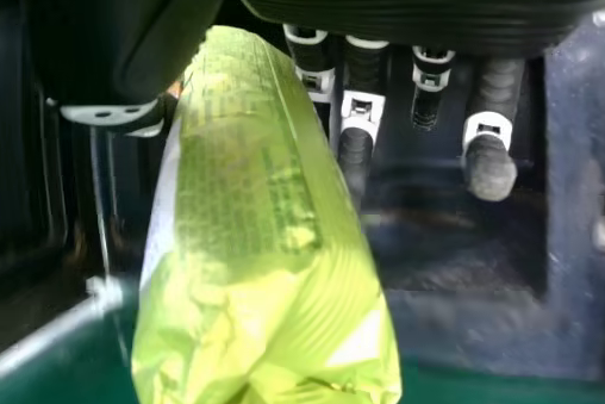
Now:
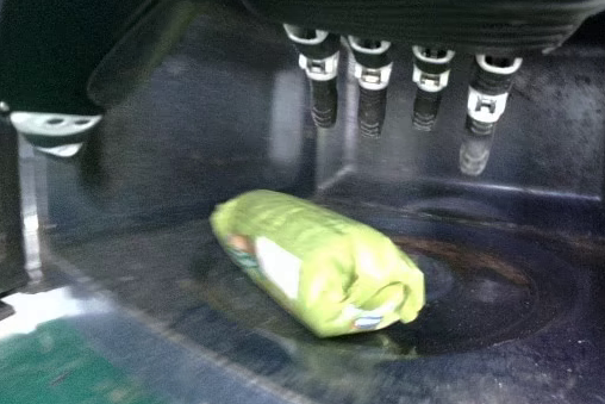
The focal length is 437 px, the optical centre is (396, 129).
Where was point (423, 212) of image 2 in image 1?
[393, 187]
